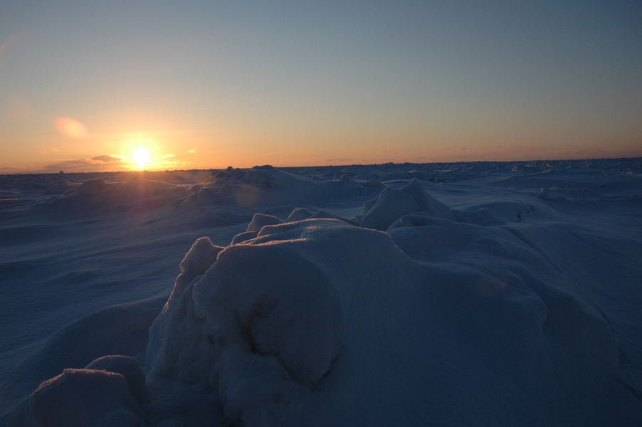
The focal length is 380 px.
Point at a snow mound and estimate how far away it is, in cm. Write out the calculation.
Position in the image: (387, 208)
Endpoints: (361, 223), (411, 196)
Size in the image = sqrt((411 - 361)^2 + (223 - 196)^2) = 57 px
Real size ≈ 61.1 cm
Distance = focal length * real size / size in the image = 380 * 61.1 / 57 = 407.3 cm
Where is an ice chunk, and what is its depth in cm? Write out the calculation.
Position in the image: (126, 372)
Endpoints: (99, 357), (146, 389)
Size in the image = sqrt((146 - 99)^2 + (389 - 357)^2) = 57 px
Real size ≈ 24.5 cm
Distance = focal length * real size / size in the image = 380 * 24.5 / 57 = 163.3 cm
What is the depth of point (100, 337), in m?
2.549
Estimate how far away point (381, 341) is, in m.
1.823
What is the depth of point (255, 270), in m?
1.585
